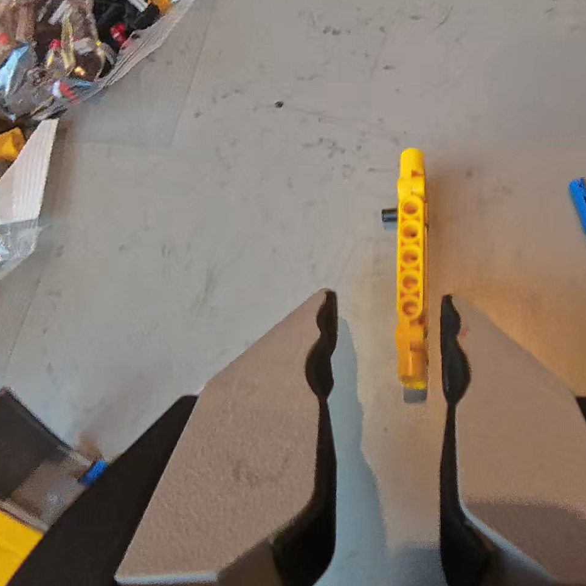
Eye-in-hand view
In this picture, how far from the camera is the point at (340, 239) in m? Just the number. 0.179
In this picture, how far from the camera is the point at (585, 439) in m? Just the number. 0.073
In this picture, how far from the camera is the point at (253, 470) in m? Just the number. 0.078
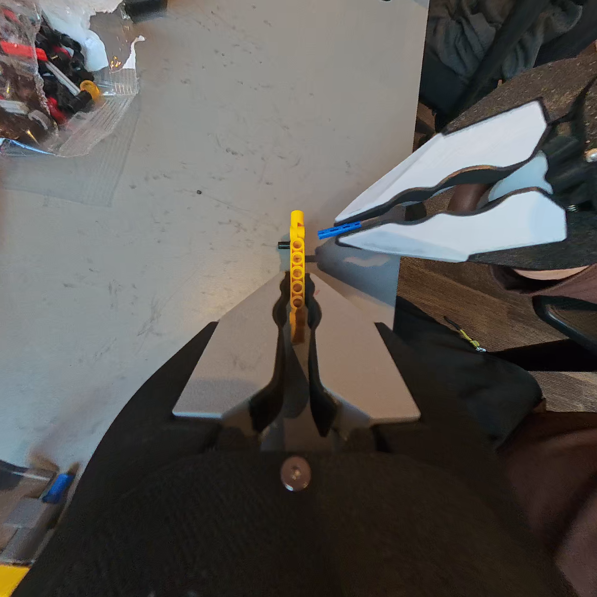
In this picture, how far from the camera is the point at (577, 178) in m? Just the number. 0.114
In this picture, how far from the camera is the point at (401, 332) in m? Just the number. 0.295
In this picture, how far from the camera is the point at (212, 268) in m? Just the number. 0.143
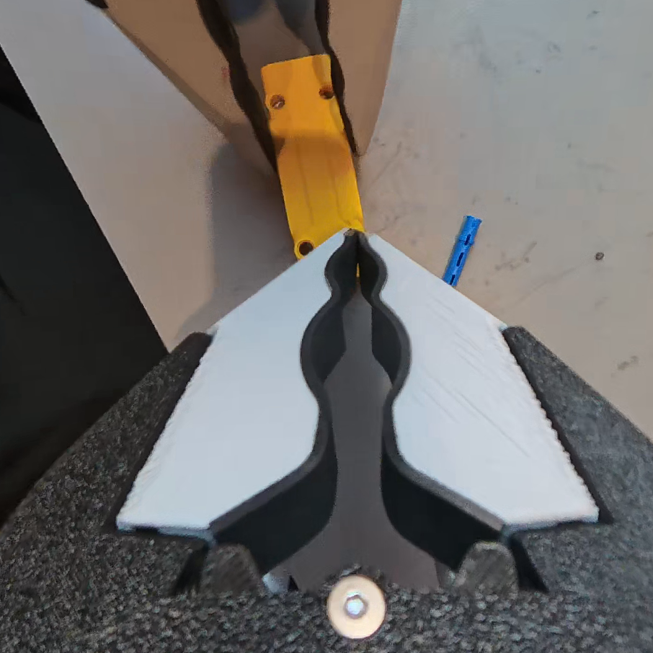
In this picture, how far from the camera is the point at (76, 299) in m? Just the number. 0.278
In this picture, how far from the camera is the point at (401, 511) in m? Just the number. 0.076
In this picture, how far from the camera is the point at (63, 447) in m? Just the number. 0.279
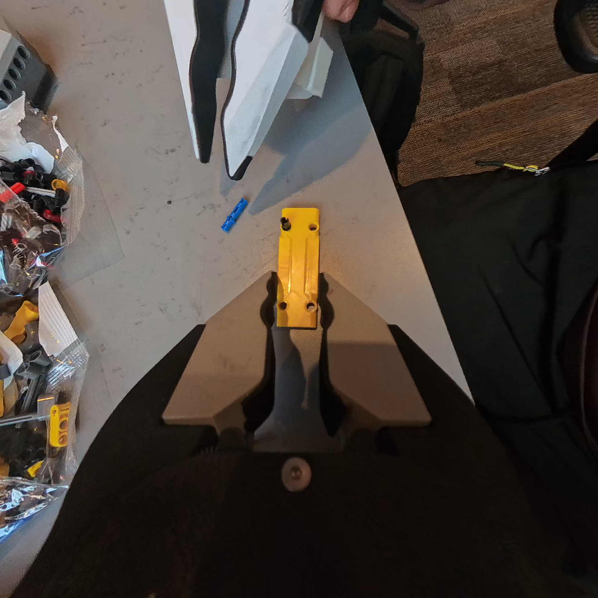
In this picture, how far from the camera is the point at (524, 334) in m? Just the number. 0.233
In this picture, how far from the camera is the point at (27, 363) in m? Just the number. 0.150
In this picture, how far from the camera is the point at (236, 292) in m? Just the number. 0.158
